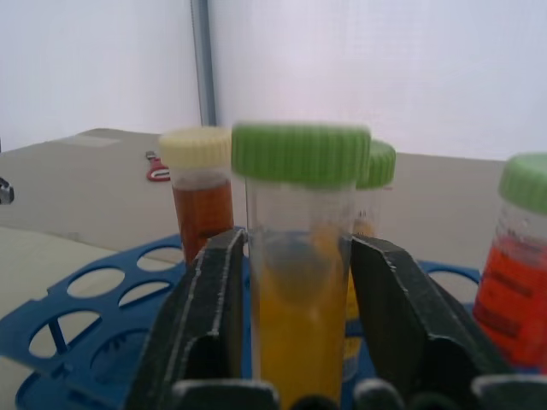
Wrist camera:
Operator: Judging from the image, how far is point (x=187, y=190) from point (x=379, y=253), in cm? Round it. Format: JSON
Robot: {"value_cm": 10}
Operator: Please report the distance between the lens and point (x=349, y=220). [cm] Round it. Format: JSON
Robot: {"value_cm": 8}
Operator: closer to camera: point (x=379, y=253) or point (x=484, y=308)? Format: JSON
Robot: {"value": "point (x=379, y=253)"}
